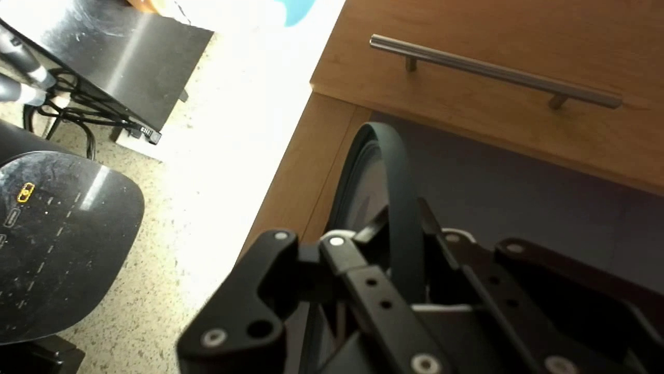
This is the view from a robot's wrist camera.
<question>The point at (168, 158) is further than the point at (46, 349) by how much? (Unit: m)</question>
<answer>roughly 0.172 m</answer>
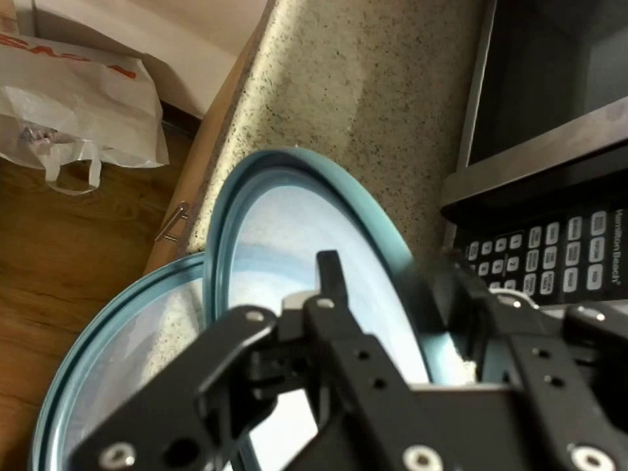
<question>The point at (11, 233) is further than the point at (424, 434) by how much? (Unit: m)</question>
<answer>roughly 0.983 m</answer>
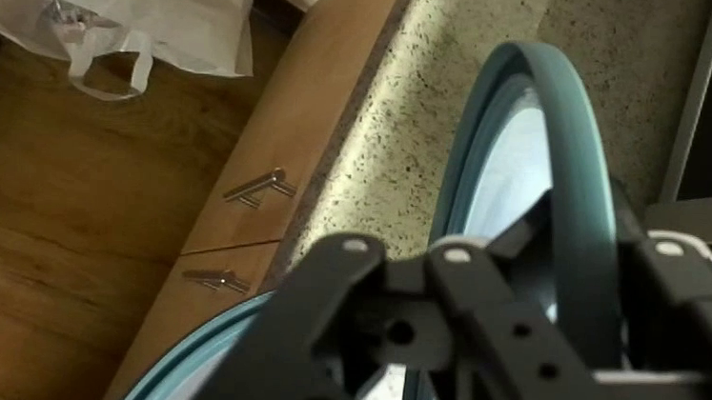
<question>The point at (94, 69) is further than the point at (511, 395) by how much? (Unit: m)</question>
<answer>roughly 1.095 m</answer>
